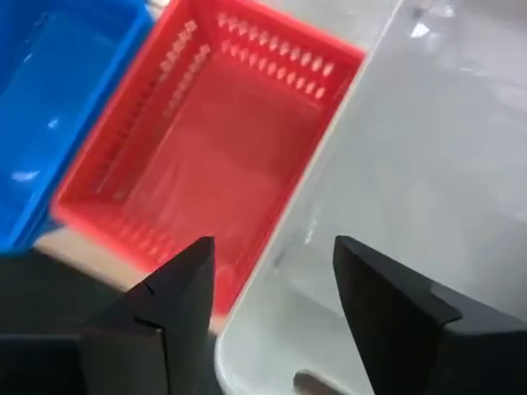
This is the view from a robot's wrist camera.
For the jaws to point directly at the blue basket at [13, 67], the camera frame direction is up.
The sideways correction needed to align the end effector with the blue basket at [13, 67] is 9 inches to the left.
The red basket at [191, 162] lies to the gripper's left.
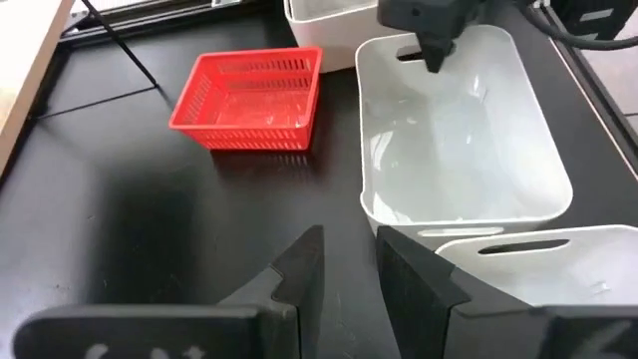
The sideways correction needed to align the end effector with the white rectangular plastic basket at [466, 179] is 5 inches to the right.
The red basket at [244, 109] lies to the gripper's left.
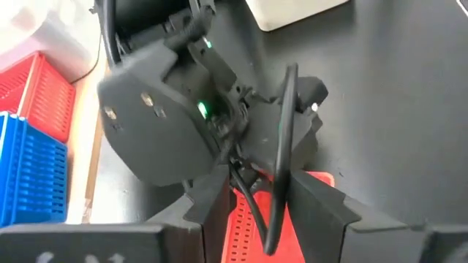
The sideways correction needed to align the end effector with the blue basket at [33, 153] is 9 inches to the left.
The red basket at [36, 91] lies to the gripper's left.
